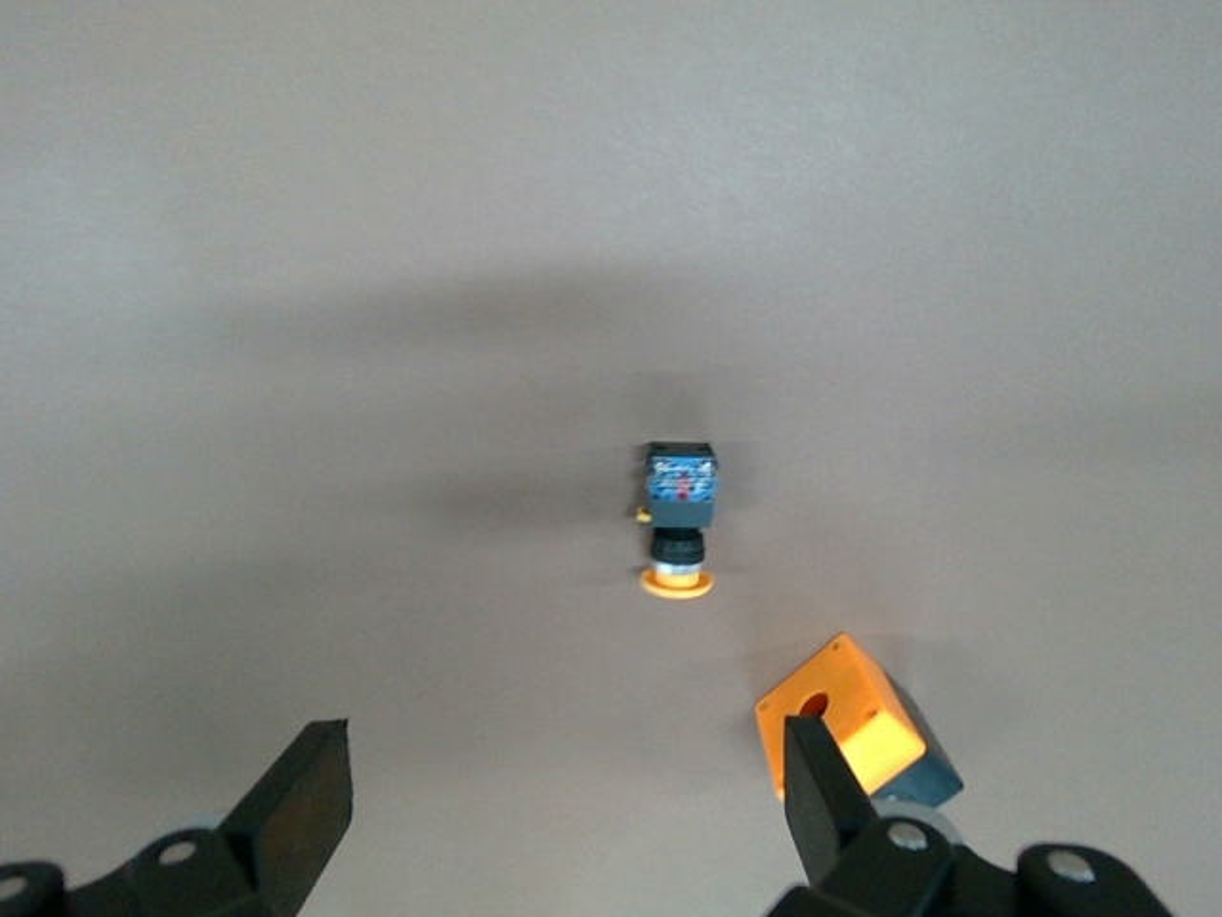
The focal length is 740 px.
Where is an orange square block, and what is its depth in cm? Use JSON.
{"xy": [837, 686], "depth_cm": 39.8}
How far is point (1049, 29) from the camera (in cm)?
33.2
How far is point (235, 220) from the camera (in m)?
0.366
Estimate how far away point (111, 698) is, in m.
0.454
